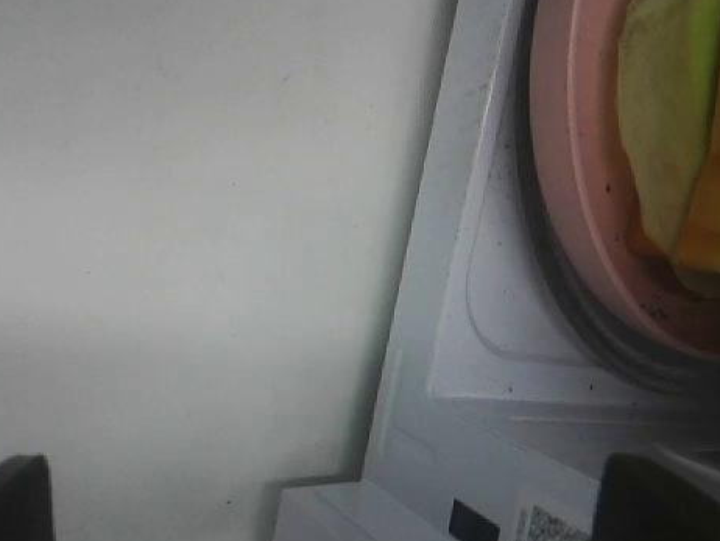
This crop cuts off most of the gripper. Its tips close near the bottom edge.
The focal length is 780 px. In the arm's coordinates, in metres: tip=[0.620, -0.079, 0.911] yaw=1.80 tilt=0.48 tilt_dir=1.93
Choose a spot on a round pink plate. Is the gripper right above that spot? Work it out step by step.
Round pink plate: at (585, 176)
Where the gripper would land: (92, 270)
Gap right in the image ≈ 0.141 m
Gap up in the image ≈ 0.033 m
Image right, in the arm's axes = (cos(yaw), sin(yaw)) = (cos(1.80), sin(1.80)) = (-0.227, 0.974)
Image up, in the arm's axes = (-sin(yaw), cos(yaw)) = (-0.974, -0.227)
Move = gap right × image right + gap up × image up = 0.141 × (-0.227, 0.974) + 0.033 × (-0.974, -0.227) = (-0.064, 0.130) m
Target = tip + move = (0.620, -0.079) + (-0.064, 0.130) = (0.556, 0.051) m
Length of the move = √((-0.064)² + 0.130²) = 0.145 m
Lined up (within 0.02 m)? 0.145 ≥ 0.02, so no
